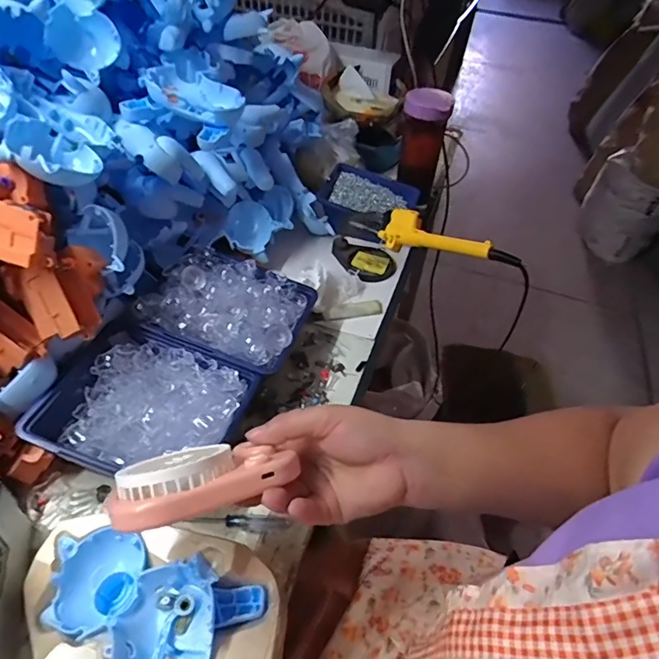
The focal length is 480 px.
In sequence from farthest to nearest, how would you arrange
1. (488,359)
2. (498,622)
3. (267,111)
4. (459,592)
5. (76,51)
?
(488,359) > (267,111) > (76,51) > (459,592) > (498,622)

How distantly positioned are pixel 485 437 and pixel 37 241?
0.380 metres

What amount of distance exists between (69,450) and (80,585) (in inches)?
4.15

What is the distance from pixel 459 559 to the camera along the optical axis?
0.462 metres

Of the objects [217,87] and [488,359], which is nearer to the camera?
[217,87]

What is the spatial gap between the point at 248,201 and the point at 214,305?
0.665ft

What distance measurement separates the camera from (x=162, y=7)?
0.558m

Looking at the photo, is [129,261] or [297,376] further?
[297,376]

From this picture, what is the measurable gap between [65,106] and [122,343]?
25.5 centimetres

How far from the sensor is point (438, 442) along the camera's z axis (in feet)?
1.111

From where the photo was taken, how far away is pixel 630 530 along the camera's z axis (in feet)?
0.788

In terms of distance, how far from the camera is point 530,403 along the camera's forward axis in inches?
47.24

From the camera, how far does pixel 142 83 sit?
0.545m

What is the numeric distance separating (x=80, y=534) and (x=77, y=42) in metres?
0.513

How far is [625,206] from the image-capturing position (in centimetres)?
173.1

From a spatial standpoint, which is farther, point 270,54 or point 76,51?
point 270,54

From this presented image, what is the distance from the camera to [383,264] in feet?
2.238

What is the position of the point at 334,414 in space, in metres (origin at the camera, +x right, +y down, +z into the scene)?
(0.004, 0.059, 0.339)

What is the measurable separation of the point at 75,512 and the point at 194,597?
0.502ft

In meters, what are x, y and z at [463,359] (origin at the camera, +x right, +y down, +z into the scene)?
(0.316, 0.071, 1.142)

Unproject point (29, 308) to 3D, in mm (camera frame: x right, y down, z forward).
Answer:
(-264, -19, 425)

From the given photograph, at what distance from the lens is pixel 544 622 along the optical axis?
0.221 m

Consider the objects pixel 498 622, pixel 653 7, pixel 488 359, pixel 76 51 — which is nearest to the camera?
pixel 498 622
